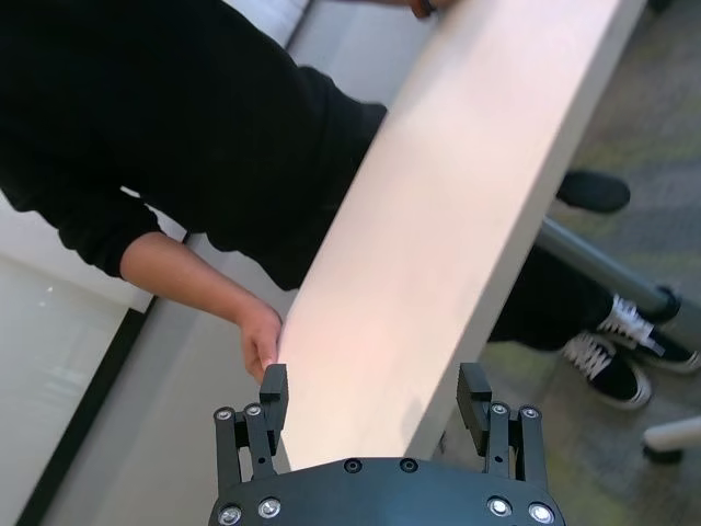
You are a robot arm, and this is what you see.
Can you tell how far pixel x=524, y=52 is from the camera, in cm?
31.5

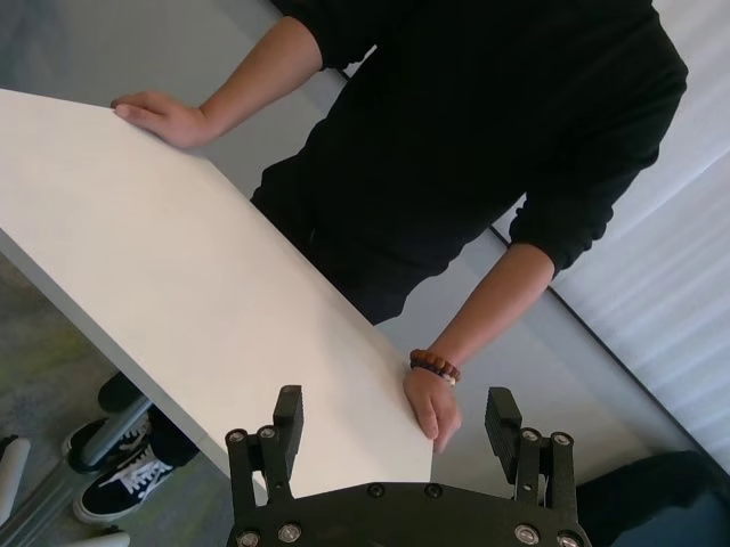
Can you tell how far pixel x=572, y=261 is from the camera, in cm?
66.0

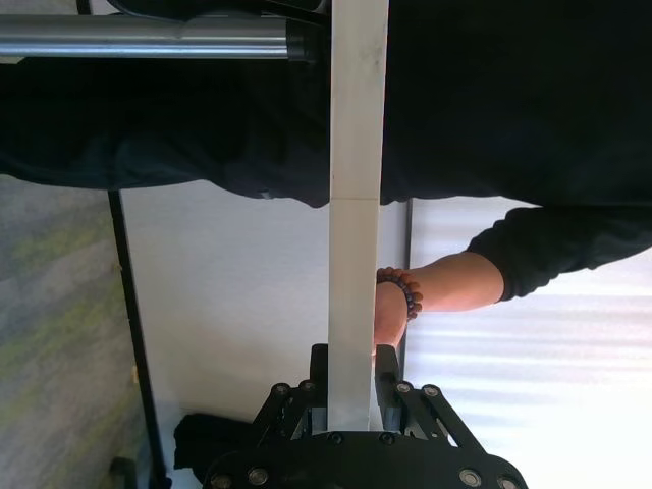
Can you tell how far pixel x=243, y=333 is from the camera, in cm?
145.0

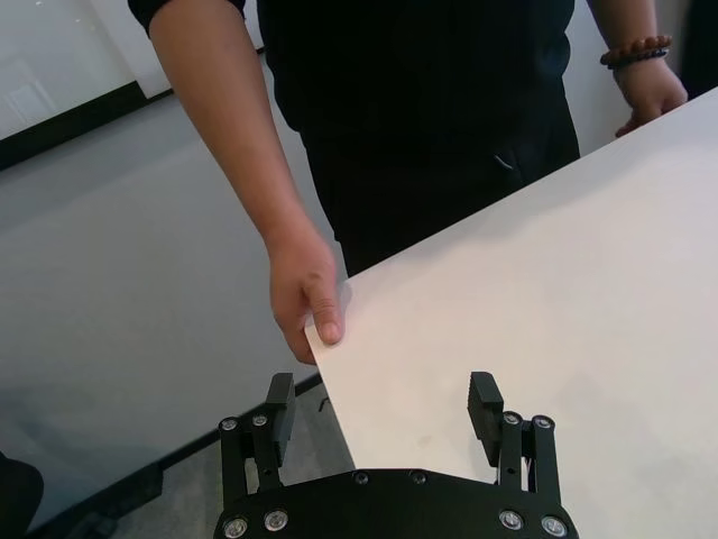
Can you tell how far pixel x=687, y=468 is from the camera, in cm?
18.9

